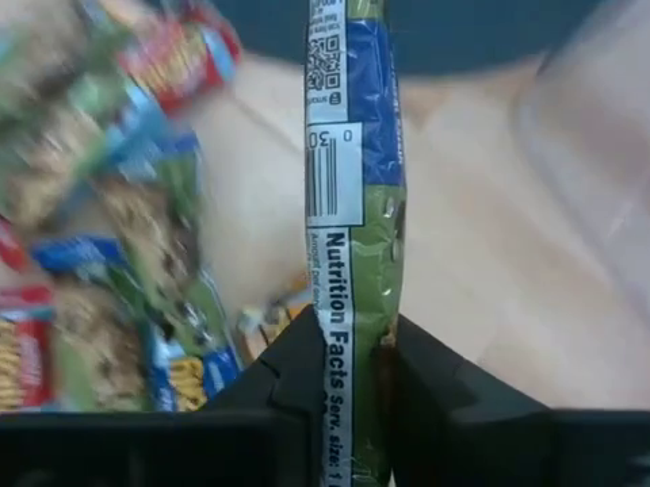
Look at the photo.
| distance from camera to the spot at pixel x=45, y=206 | 152 mm |
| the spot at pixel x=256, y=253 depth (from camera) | 179 mm |
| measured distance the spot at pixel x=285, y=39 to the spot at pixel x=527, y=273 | 150 mm |
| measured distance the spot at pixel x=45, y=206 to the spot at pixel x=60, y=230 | 11 mm |
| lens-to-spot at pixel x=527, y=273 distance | 196 mm |
